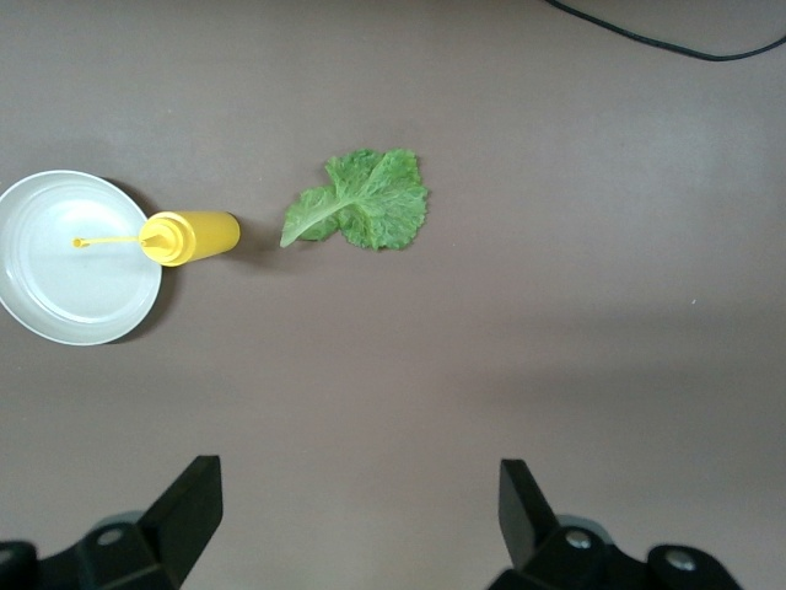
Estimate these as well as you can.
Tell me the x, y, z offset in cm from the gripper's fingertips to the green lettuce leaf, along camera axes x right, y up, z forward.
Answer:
(-2.9, 16.5, 35.6)
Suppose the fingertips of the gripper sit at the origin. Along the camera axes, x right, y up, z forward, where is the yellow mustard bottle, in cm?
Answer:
(-17.0, 11.2, 25.4)
